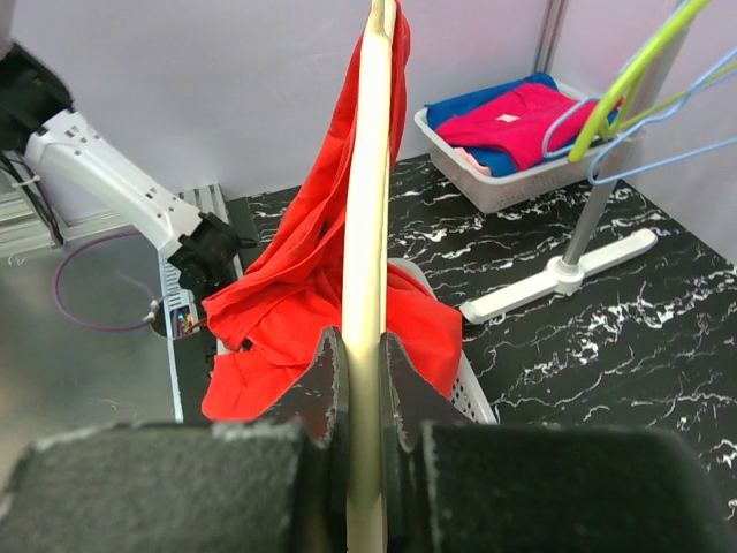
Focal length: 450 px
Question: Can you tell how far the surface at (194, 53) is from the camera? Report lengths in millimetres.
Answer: 726 mm.

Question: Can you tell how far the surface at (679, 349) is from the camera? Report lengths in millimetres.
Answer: 621 mm.

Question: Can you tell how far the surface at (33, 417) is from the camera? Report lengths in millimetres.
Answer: 578 mm.

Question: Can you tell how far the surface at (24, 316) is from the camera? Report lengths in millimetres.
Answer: 691 mm.

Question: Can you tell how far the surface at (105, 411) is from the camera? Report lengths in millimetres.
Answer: 582 mm.

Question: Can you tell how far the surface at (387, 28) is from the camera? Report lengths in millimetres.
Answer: 178 mm.

